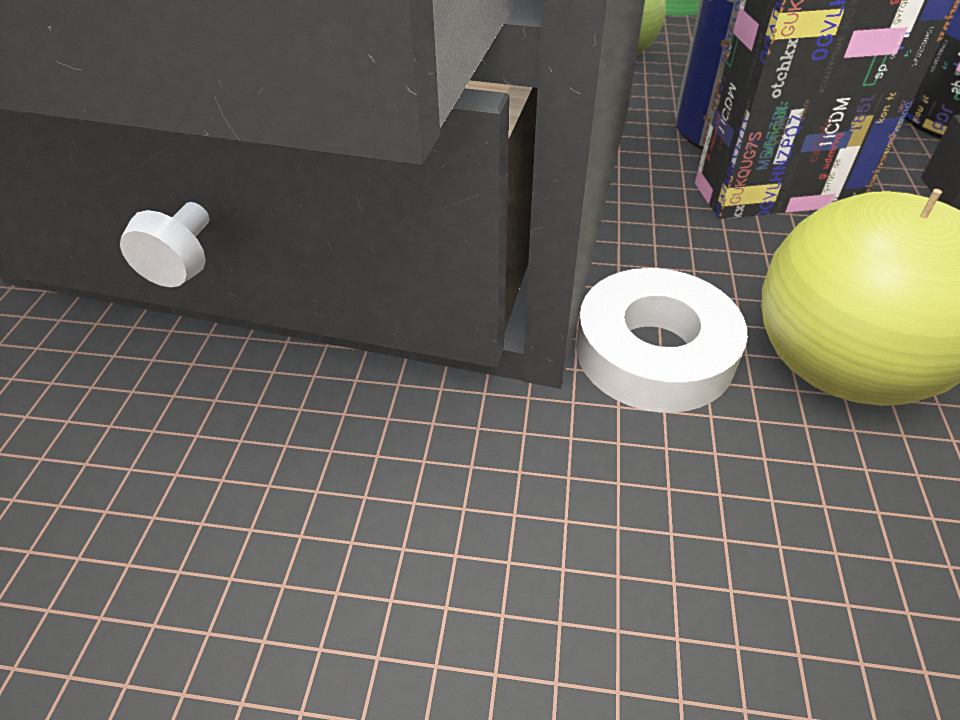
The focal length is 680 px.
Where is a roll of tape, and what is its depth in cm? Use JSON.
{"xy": [652, 366], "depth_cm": 26.7}
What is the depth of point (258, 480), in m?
0.256
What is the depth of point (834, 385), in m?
0.253
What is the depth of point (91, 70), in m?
0.136
